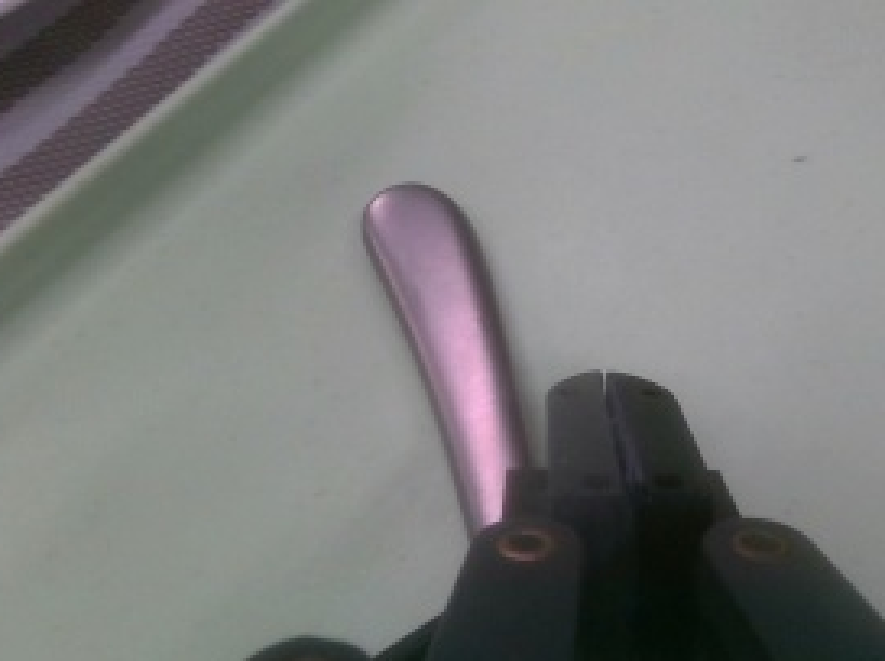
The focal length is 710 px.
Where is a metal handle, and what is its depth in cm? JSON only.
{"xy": [439, 306], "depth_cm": 12.1}
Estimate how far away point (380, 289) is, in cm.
12.4
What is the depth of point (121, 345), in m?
0.119
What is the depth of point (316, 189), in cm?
13.1
